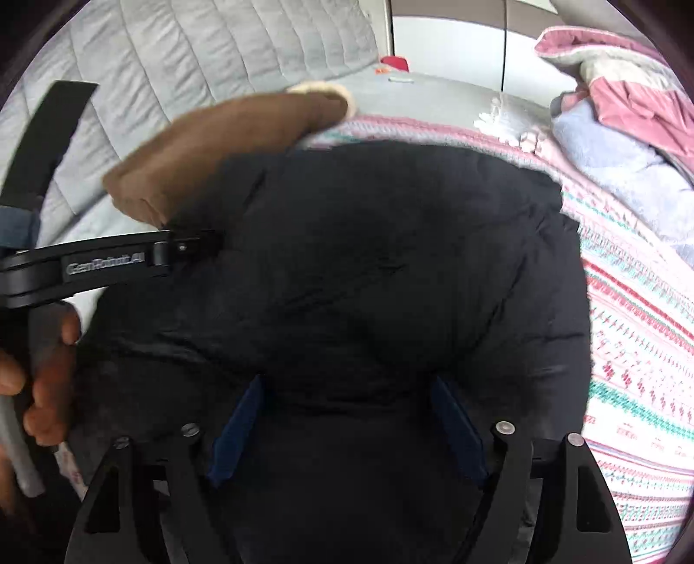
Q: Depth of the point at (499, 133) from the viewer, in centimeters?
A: Looks like 42.7 cm.
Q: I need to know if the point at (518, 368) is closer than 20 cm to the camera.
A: yes
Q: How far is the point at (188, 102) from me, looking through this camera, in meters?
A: It's 0.432 m away.
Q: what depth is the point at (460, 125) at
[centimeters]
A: 44.7 cm.
